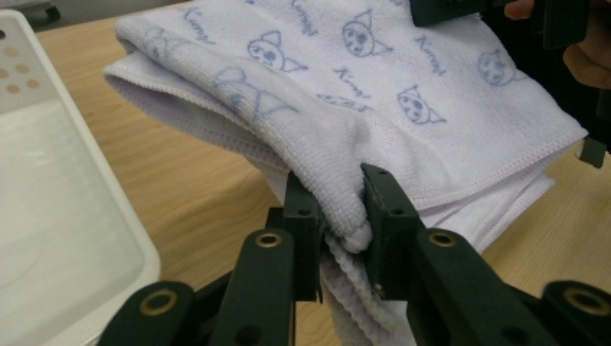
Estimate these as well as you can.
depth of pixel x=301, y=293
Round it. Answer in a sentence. In this image, the depth of pixel x=301, y=293 is roughly 8 centimetres.
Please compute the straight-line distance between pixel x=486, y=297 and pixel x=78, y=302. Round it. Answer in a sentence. Pixel x=78, y=302 lies at a distance from pixel x=486, y=297 of about 23 centimetres.
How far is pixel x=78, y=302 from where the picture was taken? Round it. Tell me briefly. The depth of pixel x=78, y=302 is 20 centimetres.
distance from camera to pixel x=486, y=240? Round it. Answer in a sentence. The distance from the camera to pixel x=486, y=240 comes out to 15 centimetres.
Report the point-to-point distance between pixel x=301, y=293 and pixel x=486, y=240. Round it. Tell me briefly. The 3D distance between pixel x=301, y=293 and pixel x=486, y=240 comes to 11 centimetres.
